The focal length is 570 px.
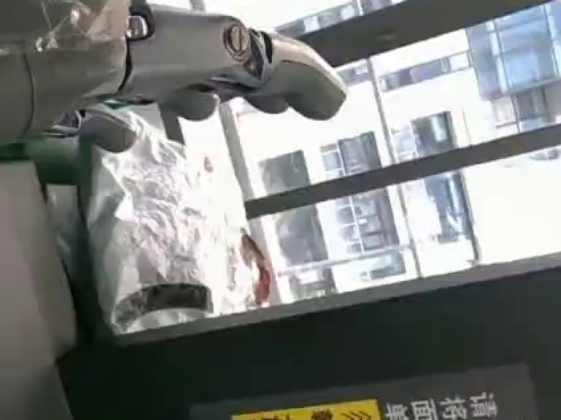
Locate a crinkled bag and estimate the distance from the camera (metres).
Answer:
(166, 225), 0.444 metres

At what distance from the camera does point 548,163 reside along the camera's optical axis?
2.021m

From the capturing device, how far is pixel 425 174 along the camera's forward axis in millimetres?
2050

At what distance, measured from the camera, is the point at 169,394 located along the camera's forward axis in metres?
0.331

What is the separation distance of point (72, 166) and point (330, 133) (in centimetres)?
177.4

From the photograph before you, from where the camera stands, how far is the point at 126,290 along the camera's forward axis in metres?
0.402

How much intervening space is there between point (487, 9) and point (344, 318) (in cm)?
188.6

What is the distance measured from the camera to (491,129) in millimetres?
2029

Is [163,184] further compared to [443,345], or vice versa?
[163,184]

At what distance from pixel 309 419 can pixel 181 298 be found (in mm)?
153

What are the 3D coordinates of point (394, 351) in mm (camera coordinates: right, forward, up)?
(59, 305, -75)

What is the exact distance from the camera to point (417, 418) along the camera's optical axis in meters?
0.303

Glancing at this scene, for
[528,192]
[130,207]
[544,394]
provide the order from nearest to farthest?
[544,394]
[130,207]
[528,192]

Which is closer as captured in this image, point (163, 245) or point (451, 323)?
point (451, 323)

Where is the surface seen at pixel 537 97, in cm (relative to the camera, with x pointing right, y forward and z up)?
(83.0, 199.5, 36.6)

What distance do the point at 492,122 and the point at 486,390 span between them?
1.870 metres

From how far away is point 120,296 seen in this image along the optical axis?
1.306ft

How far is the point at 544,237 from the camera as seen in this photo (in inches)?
80.89
